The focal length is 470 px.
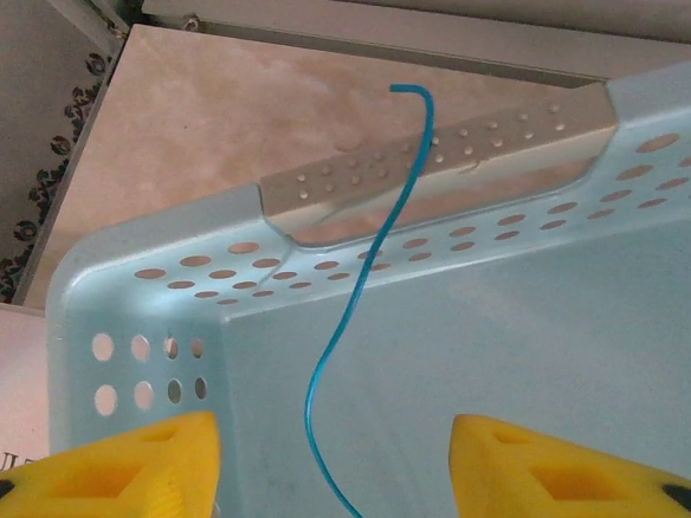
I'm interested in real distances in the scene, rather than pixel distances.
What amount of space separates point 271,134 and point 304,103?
0.81 inches

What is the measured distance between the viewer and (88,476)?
0.07 metres

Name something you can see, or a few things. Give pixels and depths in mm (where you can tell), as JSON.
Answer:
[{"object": "light-blue basket", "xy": [529, 369], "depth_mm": 163}, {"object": "blue cable", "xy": [362, 274]}]

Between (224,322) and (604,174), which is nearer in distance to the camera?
(604,174)

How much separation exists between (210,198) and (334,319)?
8.2 centimetres

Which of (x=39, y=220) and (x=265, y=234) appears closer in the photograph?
(x=265, y=234)

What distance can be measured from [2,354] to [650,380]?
0.766ft

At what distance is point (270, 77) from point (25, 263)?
0.20 m

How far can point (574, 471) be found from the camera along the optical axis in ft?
0.24

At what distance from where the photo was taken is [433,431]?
166 millimetres

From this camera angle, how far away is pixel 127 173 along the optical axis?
0.747 feet

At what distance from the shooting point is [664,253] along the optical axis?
160mm

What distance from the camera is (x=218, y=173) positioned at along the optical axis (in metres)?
0.21

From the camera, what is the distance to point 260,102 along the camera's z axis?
0.22 m

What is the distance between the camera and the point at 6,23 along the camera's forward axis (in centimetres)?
24.3

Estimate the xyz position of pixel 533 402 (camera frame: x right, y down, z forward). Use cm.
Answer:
(6.5, 5.0, 16.1)

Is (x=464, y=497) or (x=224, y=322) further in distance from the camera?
(x=224, y=322)

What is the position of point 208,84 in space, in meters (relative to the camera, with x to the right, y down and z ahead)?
(-0.067, -0.086, 0.227)
